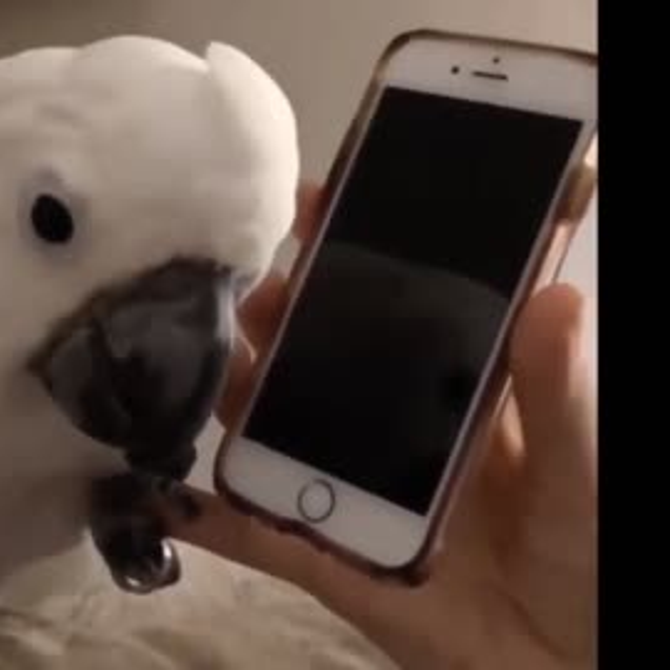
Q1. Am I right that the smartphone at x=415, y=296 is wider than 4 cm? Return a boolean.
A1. true

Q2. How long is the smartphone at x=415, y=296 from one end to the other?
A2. about 13.2 cm

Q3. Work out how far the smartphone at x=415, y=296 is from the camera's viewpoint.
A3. about 47.4 cm

